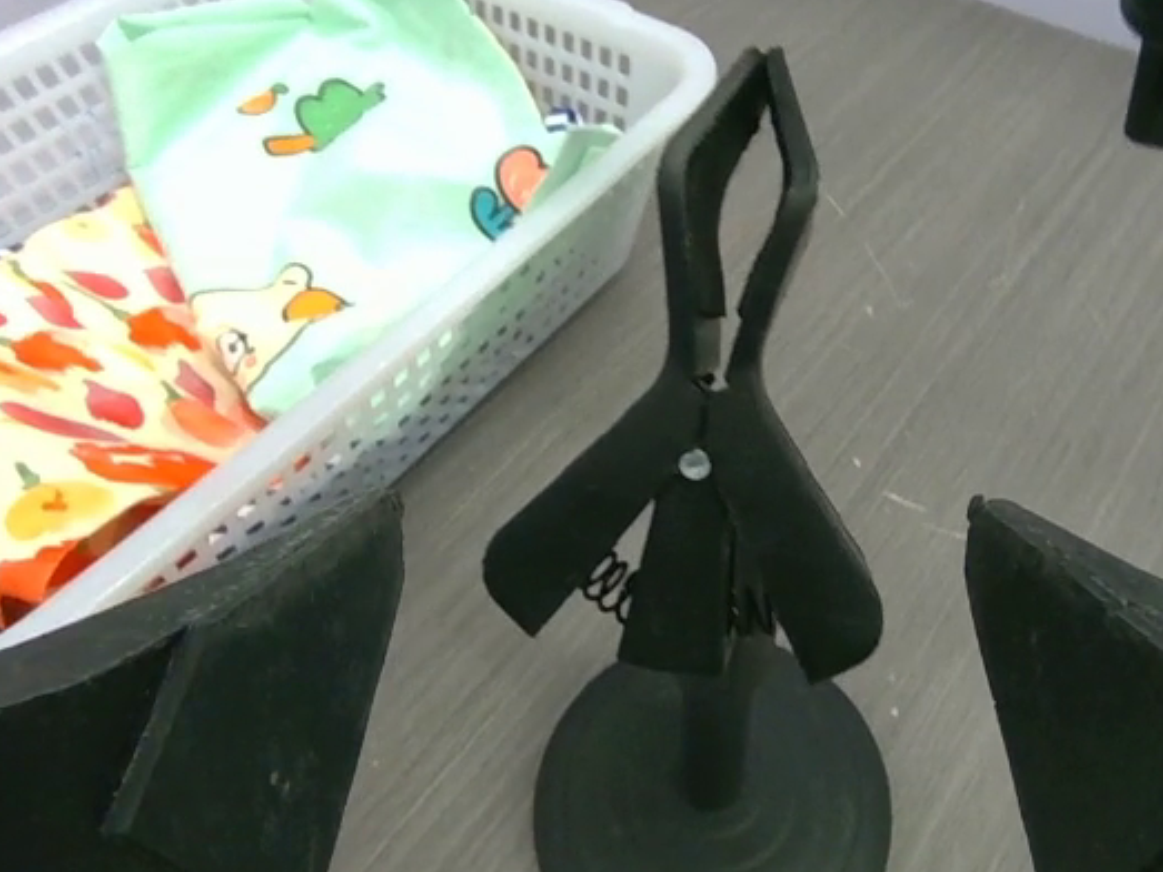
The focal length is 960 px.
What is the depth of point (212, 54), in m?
0.433
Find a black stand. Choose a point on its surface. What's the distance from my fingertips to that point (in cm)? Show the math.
Where the fingertips would meet: pixel (683, 519), depth ≈ 14.9 cm
Black stand: pixel (710, 777), depth ≈ 27.6 cm
Ahead = object depth - fingertip depth = 27.6 - 14.9 = 12.7 cm
Right of the fingertips ≈ 0.6 cm
Down from the fingertips ≈ 9.0 cm
Straight-line distance = √(ahead² + right² + down²) = √(12.7² + 0.6² + 9.0²) = 15.6 cm
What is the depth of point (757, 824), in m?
0.281
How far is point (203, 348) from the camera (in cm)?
37.7
